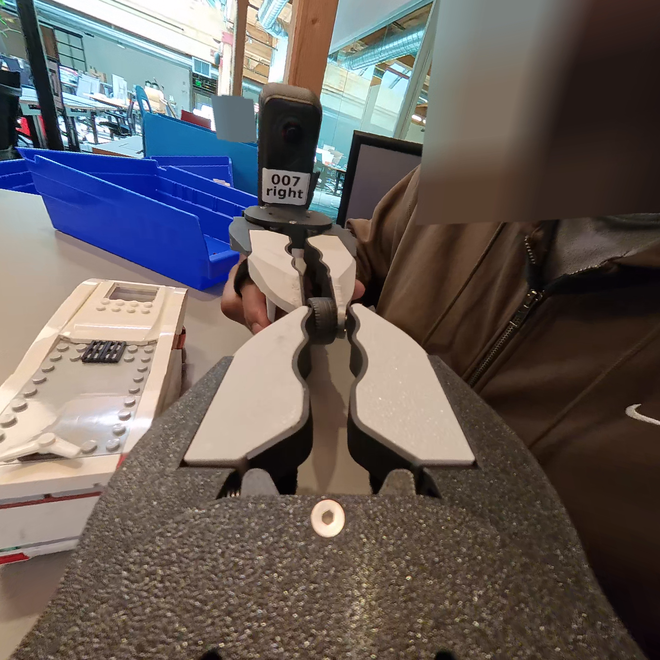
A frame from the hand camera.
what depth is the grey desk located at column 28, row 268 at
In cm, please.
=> 32.3
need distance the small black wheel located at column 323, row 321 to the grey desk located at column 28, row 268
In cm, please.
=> 40.4
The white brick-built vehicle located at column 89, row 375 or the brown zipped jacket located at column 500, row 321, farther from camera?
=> brown zipped jacket
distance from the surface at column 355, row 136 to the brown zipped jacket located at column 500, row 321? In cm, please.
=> 68.7
